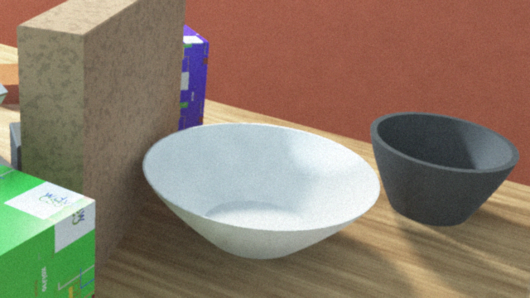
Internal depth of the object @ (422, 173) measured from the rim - 55 millimetres
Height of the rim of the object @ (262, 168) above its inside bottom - 44 millimetres
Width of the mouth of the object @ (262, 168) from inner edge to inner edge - 153 millimetres
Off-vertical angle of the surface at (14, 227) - 90 degrees
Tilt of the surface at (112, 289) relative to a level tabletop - 0 degrees
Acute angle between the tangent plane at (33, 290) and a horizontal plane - 90 degrees
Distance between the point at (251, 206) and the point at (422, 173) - 124 millimetres
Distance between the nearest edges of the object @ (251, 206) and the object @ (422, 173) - 17 millimetres
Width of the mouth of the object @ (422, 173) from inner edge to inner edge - 100 millimetres
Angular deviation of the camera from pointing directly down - 66 degrees
